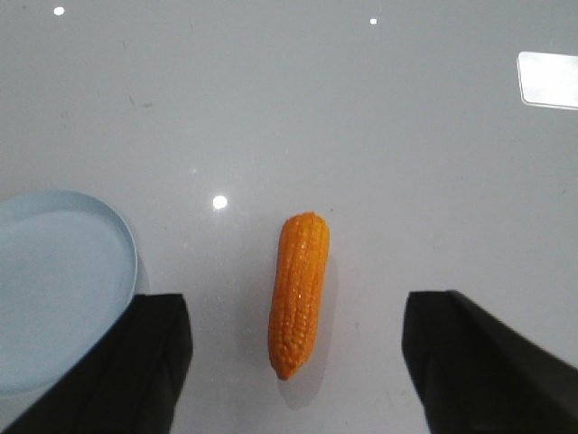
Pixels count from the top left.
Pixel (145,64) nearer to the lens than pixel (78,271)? No
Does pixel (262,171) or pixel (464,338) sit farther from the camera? Pixel (262,171)
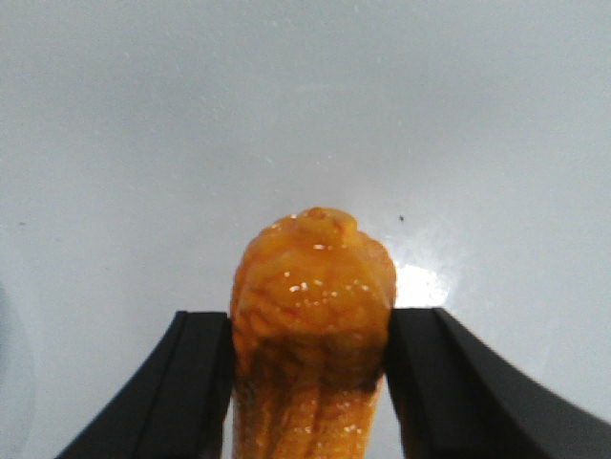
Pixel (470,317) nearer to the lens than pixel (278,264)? No
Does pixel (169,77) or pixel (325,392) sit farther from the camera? Pixel (169,77)
